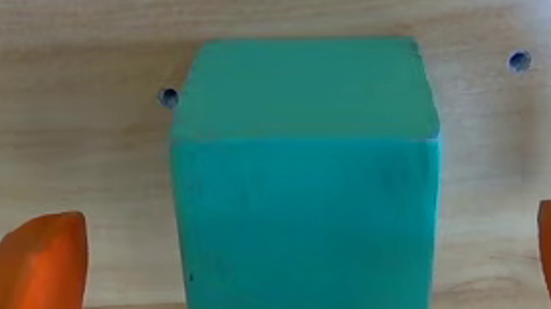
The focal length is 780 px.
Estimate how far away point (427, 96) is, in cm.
12.2
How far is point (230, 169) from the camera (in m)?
0.115
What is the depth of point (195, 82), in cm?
13.1
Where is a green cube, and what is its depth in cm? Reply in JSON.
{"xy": [308, 189], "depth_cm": 11.5}
